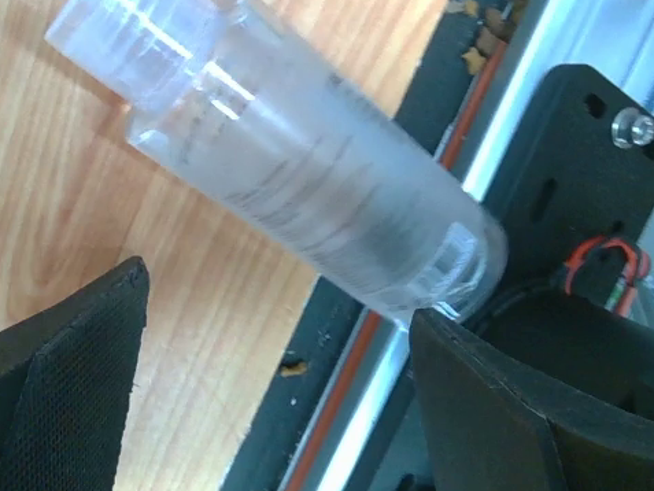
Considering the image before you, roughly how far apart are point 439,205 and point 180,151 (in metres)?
0.06

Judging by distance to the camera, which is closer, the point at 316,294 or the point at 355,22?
the point at 355,22

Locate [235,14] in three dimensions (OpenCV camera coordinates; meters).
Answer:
(-0.018, -0.045, 0.113)

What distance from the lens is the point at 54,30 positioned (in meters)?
0.11

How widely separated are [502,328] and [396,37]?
93mm

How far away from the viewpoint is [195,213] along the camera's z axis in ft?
0.50

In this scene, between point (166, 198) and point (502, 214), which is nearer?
point (166, 198)

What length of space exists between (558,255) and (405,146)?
0.10m

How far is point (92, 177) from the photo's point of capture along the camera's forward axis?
0.454 feet

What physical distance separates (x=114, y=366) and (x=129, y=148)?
53 mm

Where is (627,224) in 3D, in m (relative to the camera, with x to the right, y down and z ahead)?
(0.109, -0.008, 0.223)

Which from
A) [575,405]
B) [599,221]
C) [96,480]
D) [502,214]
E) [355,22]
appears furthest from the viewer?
[599,221]

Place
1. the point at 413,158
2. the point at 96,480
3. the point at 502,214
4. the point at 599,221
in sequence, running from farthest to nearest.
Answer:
the point at 599,221, the point at 502,214, the point at 413,158, the point at 96,480

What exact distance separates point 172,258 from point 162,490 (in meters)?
0.07

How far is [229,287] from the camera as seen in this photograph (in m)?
0.16

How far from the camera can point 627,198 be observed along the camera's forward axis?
22.0cm

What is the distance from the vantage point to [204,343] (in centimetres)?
16.5

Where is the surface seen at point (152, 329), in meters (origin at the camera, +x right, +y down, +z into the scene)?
(-0.047, 0.023, 0.157)

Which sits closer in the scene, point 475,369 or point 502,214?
point 475,369

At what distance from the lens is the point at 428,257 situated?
0.14m

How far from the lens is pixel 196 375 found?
0.17m

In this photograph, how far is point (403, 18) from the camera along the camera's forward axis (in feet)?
0.55
